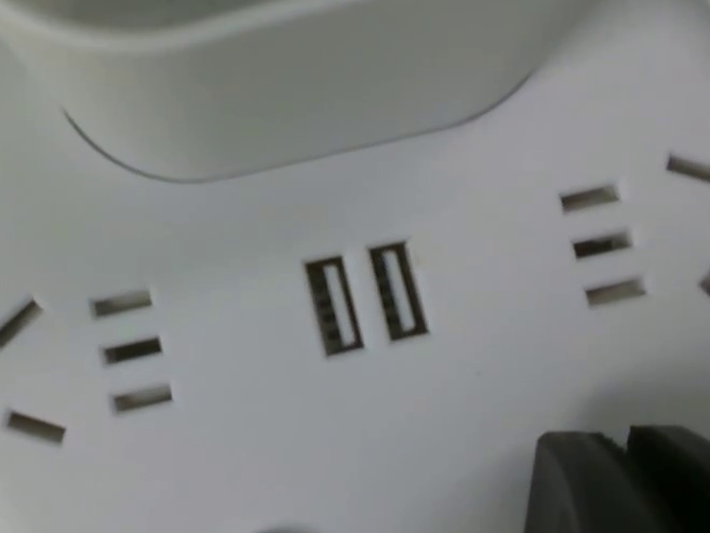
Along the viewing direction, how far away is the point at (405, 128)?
Somewhere near 12.3 centimetres.

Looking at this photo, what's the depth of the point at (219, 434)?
Roughly 12.4 centimetres.

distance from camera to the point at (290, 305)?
That's 12.7 centimetres.

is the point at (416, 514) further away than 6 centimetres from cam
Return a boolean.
True

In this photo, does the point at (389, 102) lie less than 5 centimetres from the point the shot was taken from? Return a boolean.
False

